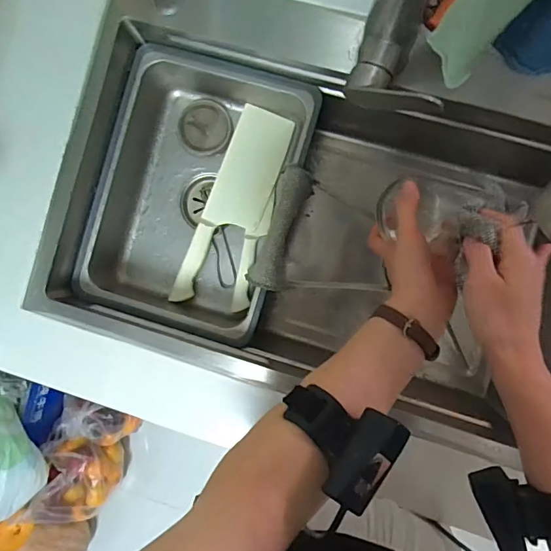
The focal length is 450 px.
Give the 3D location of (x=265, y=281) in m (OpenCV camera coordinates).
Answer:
(-0.013, 0.007, 0.592)

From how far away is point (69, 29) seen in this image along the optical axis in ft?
2.10

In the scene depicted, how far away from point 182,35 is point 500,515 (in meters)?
0.62

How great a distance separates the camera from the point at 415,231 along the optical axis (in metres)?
0.43

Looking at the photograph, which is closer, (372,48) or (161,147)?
(372,48)

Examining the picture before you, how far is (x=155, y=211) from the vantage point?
0.70 m

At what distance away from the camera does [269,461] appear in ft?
1.12

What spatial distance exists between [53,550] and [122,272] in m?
1.19

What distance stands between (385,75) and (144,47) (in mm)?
347

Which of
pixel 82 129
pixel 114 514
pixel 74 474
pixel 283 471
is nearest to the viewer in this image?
pixel 283 471

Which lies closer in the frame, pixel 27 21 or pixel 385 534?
pixel 385 534

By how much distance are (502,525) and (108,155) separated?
2.015ft

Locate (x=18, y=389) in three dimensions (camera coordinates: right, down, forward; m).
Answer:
(-0.665, 0.294, 1.161)

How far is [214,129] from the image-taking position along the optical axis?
2.247 feet

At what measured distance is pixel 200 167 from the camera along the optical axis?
686 millimetres

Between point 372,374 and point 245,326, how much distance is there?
0.26 metres

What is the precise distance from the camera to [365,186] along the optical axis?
755 millimetres

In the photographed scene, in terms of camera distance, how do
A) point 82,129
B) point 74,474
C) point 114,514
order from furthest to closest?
point 114,514 > point 74,474 > point 82,129

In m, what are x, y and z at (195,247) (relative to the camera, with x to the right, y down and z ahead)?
(-0.120, -0.042, 0.670)

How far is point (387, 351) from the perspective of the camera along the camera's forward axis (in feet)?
1.23

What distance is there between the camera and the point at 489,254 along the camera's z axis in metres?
0.38

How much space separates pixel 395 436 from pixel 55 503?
1.40 meters

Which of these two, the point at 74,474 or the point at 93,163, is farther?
the point at 74,474
